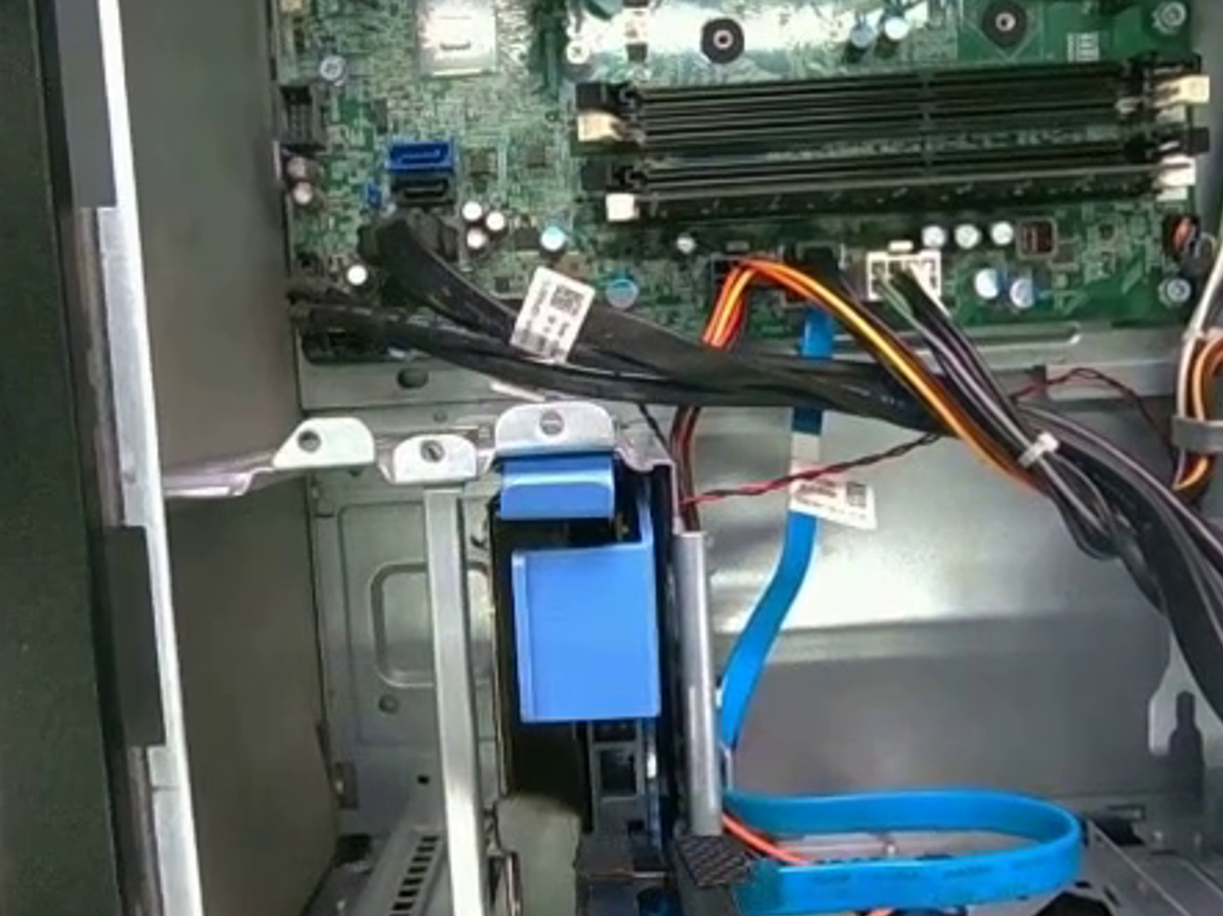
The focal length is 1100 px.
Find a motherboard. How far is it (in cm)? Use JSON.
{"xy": [648, 34], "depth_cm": 29.5}
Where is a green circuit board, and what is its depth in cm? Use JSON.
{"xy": [413, 42], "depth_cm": 29.6}
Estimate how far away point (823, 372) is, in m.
0.252
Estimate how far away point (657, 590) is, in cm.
17.5
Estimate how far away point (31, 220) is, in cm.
14.6
